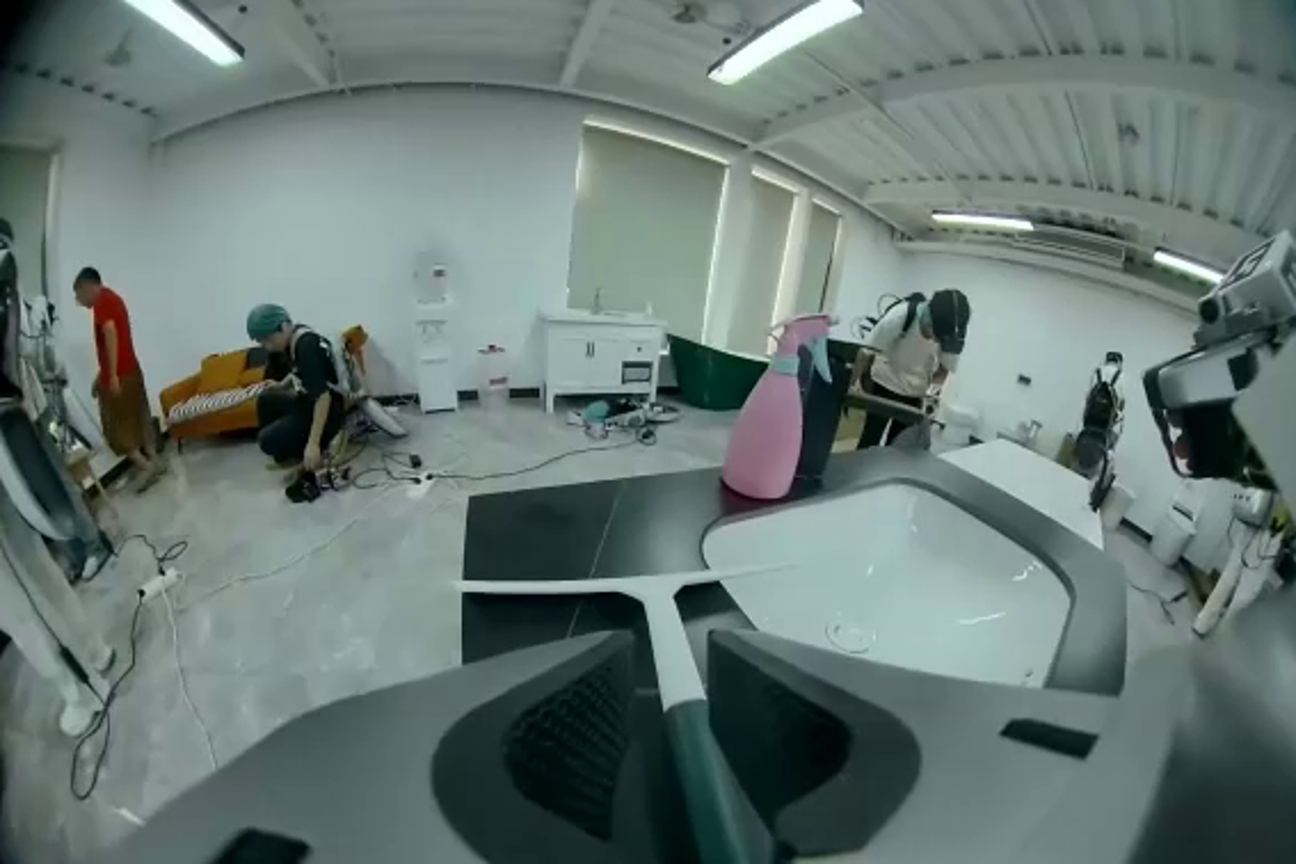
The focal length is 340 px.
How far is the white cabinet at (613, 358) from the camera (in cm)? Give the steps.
Actual size: about 99.0 cm
Opposite edges: (541, 361), (658, 357)
Size in pixels = sqrt((658 - 541)^2 + (361 - 357)^2) = 117 px
Depth = focal length * actual size / size in pixels = 340 * 99.0 / 117 = 287.7 cm
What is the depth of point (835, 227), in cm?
379.1
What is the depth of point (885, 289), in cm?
440.7
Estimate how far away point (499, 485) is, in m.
1.689
